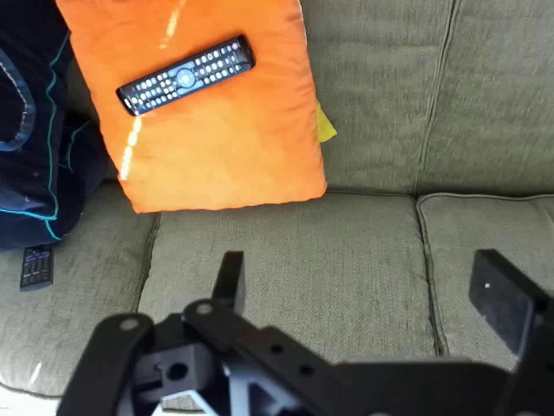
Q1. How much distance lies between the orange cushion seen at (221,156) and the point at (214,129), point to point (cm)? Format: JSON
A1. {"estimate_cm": 5.0}

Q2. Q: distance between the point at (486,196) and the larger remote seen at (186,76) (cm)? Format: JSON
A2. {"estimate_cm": 71.2}

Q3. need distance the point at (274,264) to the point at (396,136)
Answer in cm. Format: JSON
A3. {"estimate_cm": 37.5}

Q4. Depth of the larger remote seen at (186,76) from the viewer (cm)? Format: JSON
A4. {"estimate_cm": 62.2}

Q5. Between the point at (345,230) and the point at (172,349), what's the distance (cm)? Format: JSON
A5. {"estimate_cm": 77.6}

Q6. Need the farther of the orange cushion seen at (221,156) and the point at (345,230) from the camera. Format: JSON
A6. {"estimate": "point at (345,230)"}

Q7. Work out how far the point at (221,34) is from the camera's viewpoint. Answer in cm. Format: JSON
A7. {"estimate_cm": 61.5}

